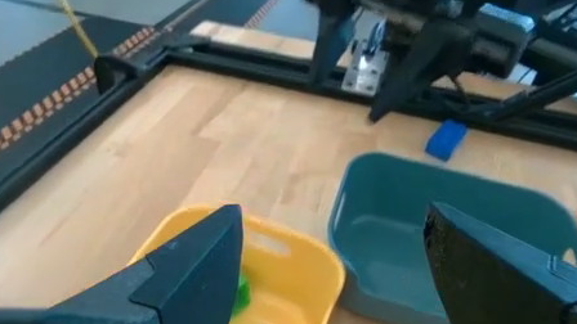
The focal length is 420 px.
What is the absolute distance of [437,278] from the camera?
0.10 metres

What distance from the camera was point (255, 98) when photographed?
61.6cm

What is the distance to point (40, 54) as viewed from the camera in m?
2.37

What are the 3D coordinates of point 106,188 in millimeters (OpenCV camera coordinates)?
(-199, 29, 456)

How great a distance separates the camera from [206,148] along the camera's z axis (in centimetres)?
52.0

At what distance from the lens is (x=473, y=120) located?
588mm

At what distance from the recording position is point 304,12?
3162 mm

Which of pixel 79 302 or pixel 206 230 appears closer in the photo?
pixel 79 302

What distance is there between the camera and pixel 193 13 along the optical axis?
2982mm

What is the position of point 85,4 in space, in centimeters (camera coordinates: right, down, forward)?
(-144.7, -112.6, 295.4)

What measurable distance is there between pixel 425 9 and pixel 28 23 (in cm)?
305.5

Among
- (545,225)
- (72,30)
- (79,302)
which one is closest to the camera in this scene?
(79,302)

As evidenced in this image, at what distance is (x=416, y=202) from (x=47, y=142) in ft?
1.37

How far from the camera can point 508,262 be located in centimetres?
7.0

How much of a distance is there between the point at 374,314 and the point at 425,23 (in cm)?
23.1

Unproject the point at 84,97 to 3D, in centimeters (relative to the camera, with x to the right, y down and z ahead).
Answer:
(-102.1, -32.6, 208.3)

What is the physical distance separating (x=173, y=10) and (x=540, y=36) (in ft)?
9.06

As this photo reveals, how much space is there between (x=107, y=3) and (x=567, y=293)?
135.76 inches

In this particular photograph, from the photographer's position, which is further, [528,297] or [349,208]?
[349,208]

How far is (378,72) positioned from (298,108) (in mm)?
145

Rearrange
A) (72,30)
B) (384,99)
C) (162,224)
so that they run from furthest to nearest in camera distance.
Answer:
(72,30)
(162,224)
(384,99)

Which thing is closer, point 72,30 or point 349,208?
point 349,208

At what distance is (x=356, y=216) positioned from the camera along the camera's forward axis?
432 millimetres
